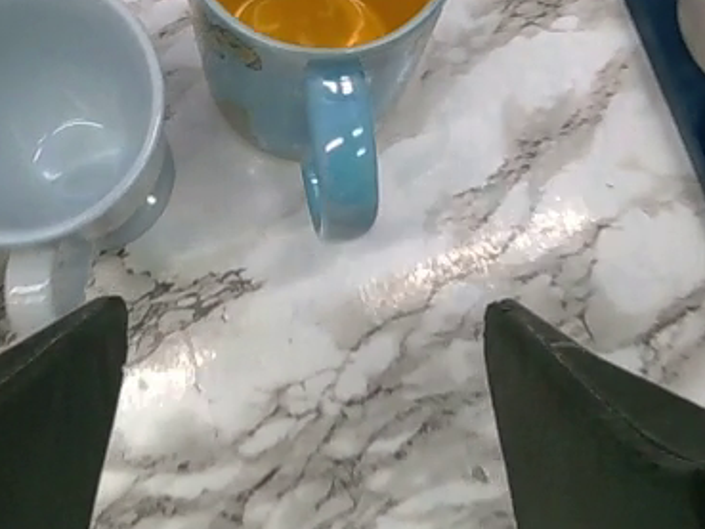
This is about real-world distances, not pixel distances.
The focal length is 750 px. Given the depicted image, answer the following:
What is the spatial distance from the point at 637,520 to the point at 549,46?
0.291 meters

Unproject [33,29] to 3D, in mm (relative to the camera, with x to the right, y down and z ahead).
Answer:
(-103, -75, 234)

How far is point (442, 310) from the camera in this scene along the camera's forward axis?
1.032ft

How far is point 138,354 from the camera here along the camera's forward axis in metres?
0.300

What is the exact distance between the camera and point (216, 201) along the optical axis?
0.311m

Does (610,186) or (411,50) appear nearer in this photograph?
(411,50)

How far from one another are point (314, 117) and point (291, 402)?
13.3 cm

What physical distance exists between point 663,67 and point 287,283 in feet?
0.630

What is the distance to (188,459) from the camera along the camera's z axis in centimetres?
29.7

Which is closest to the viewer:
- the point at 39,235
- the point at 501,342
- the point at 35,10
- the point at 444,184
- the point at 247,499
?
the point at 501,342

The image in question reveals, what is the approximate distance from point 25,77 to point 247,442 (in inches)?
6.29

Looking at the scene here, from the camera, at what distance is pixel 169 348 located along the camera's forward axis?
0.988 feet

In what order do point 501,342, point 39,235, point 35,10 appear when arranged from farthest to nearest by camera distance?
1. point 35,10
2. point 39,235
3. point 501,342

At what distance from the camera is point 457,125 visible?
1.068 ft

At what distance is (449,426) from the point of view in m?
0.309

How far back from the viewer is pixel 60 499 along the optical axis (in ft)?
0.382

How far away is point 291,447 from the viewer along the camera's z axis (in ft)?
0.989

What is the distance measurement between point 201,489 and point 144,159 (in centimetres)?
14.4

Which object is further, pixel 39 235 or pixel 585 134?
pixel 585 134

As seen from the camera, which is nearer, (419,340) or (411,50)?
(411,50)

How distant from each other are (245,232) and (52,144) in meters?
0.083

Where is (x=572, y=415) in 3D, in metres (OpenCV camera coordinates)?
(0.028, 0.019, 0.098)

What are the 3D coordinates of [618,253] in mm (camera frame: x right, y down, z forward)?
(115, -5, 325)
